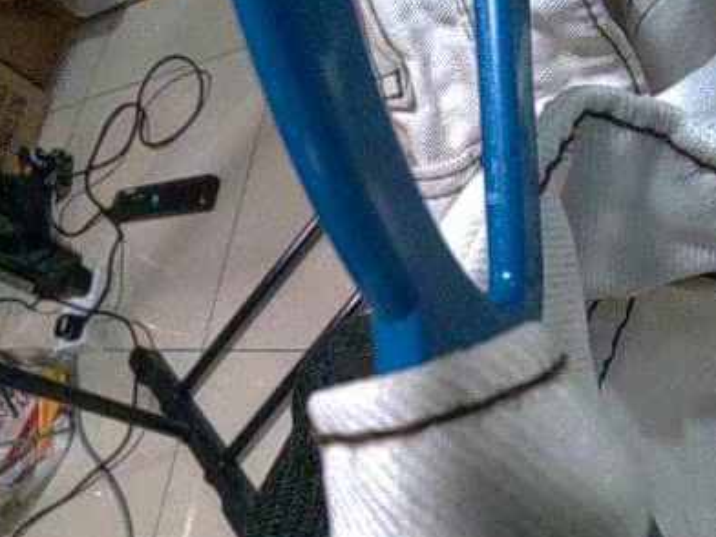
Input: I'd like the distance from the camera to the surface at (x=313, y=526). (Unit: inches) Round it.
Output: 3
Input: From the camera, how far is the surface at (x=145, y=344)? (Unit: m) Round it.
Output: 1.14
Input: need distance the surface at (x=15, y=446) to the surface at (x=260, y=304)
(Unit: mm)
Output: 423
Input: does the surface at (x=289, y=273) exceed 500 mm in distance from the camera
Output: Yes.
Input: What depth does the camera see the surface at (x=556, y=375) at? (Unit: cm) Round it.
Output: 6
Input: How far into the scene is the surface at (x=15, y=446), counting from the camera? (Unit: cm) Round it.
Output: 108
